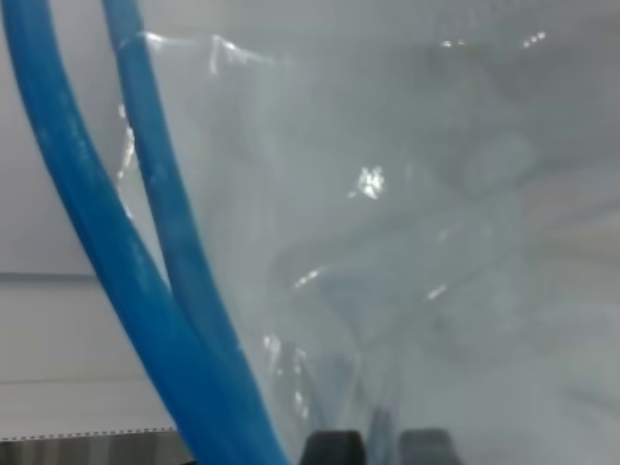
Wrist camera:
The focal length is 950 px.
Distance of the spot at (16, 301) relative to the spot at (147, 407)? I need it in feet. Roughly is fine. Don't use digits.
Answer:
One foot.
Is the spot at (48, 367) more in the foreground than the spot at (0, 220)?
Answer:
No.
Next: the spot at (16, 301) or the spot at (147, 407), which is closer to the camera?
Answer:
The spot at (16, 301).
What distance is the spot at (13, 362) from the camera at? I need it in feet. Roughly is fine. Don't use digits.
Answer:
Five feet.
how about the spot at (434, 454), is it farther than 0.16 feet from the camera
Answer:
Yes.
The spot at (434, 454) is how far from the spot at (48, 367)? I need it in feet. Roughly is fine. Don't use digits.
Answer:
Five feet.
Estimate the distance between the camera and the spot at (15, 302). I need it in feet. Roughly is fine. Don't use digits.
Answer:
Five feet.
